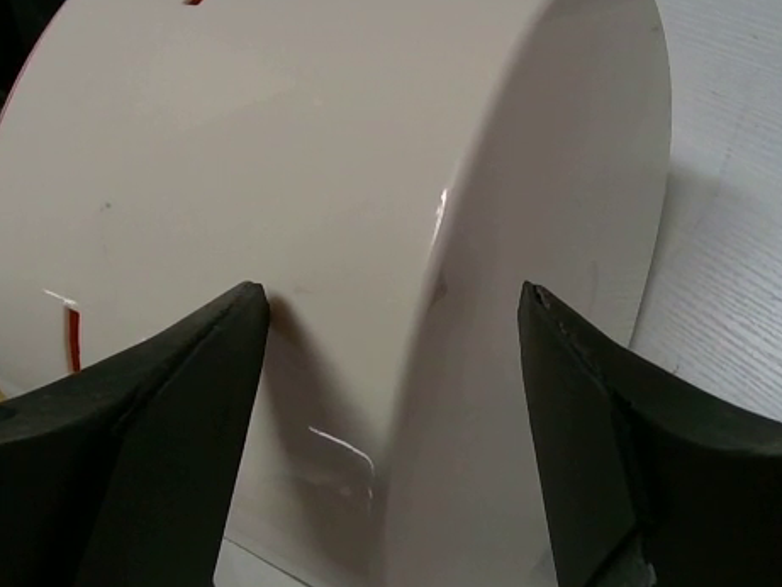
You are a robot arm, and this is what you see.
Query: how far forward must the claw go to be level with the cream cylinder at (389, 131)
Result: 2.8 cm.
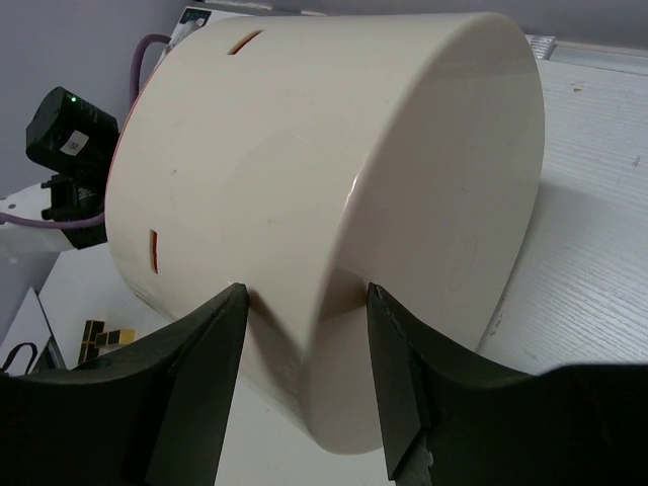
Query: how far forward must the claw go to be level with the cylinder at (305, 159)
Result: 2.7 cm.
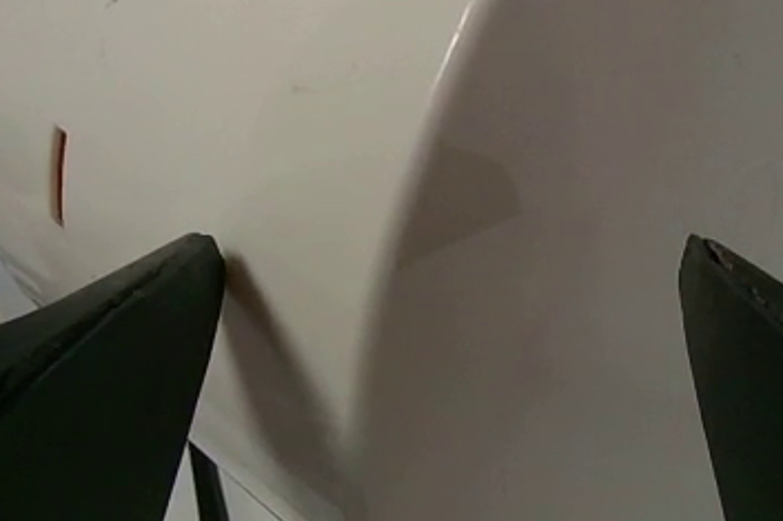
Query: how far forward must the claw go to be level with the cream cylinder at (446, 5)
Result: 1.8 cm.
